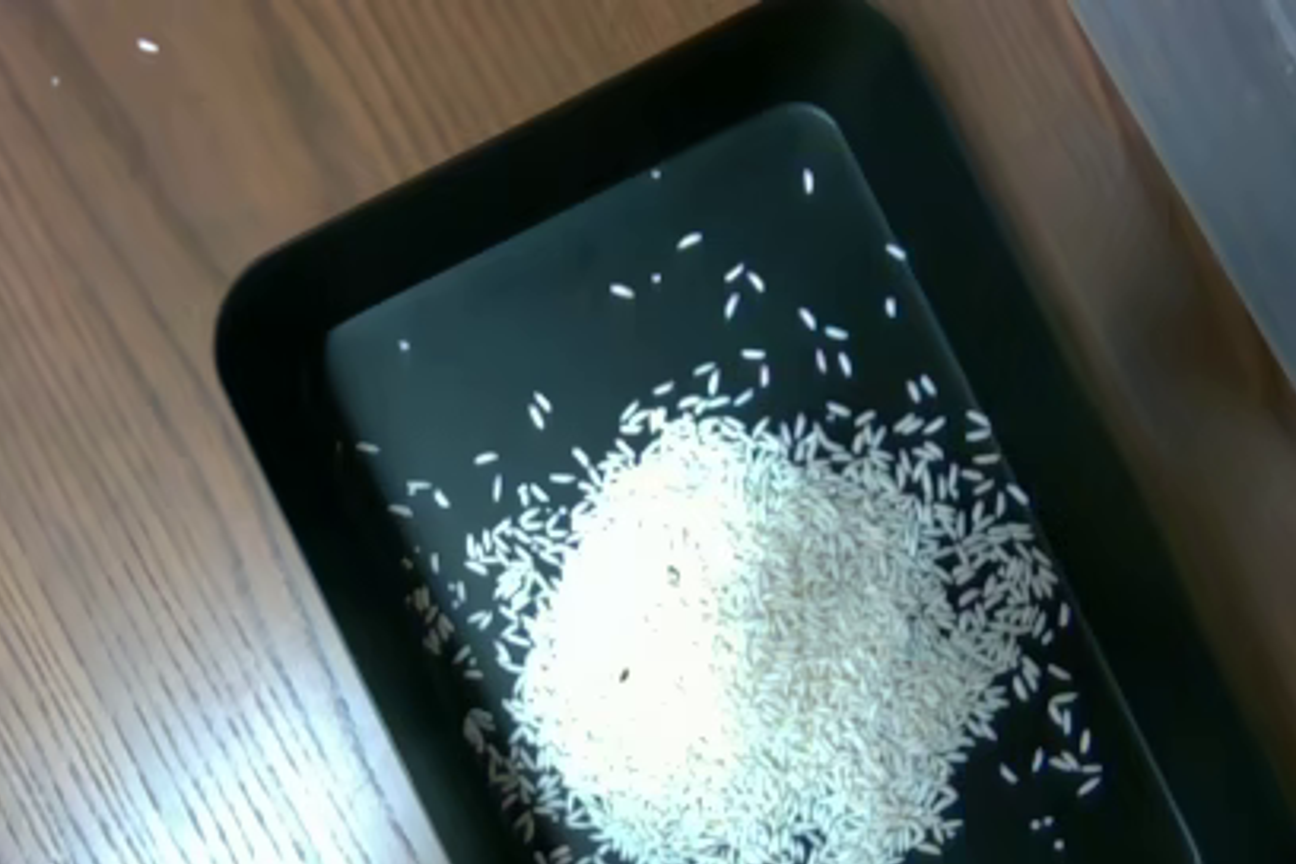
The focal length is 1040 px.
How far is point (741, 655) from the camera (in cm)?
28.2
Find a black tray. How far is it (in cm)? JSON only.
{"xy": [420, 316], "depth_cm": 28.7}
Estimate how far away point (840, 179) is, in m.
0.280
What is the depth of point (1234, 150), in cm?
27.5
